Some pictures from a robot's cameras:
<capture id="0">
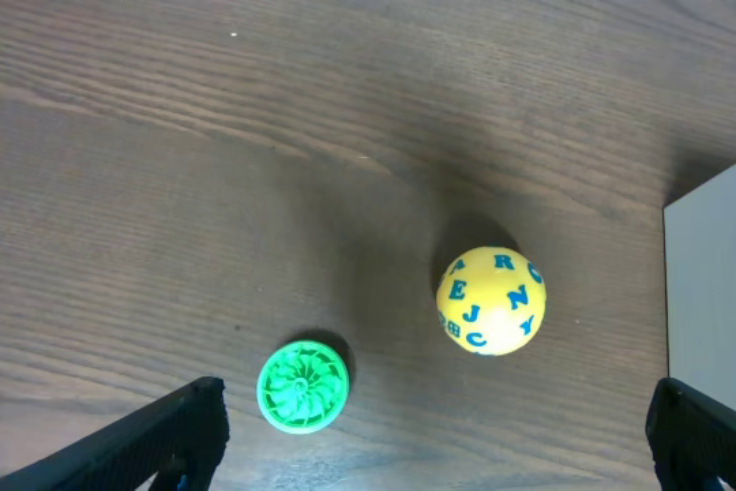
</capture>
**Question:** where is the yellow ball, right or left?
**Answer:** right

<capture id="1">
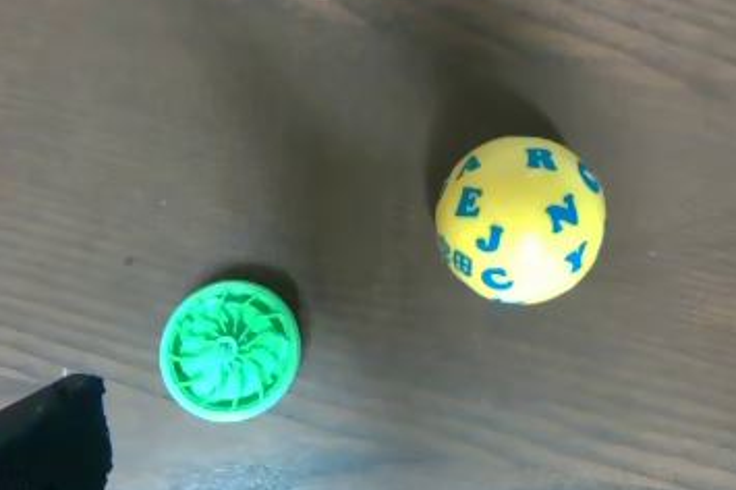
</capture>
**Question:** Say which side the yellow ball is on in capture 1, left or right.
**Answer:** right

